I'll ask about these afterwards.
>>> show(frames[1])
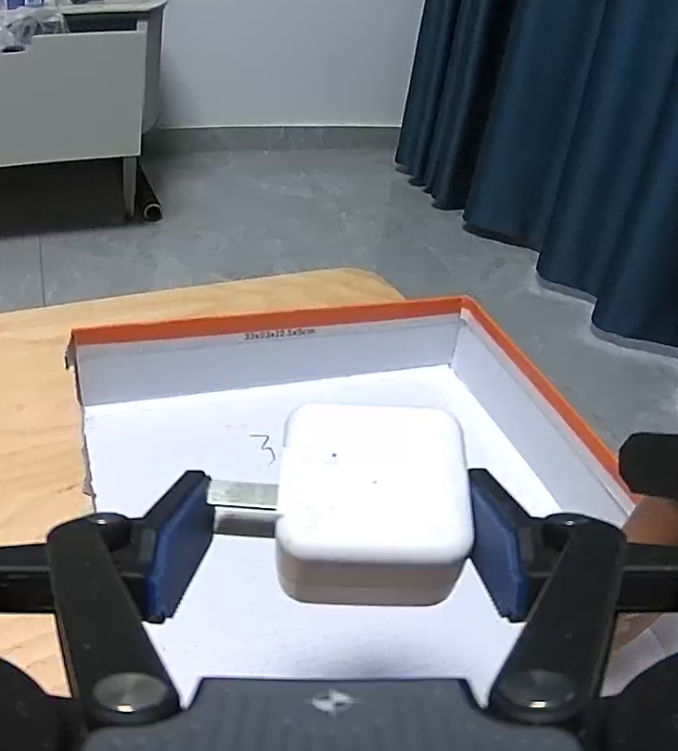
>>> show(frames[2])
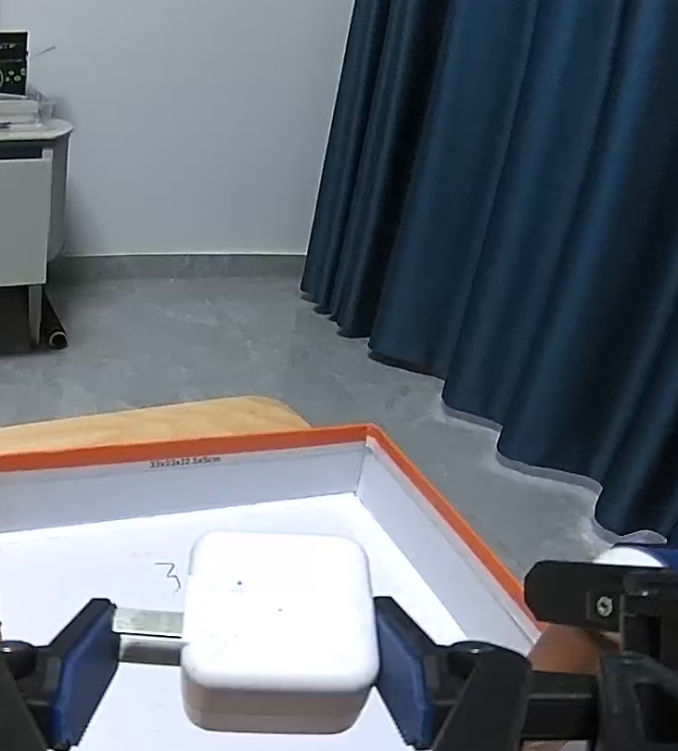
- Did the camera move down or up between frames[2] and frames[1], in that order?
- down
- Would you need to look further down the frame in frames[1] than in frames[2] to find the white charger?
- no
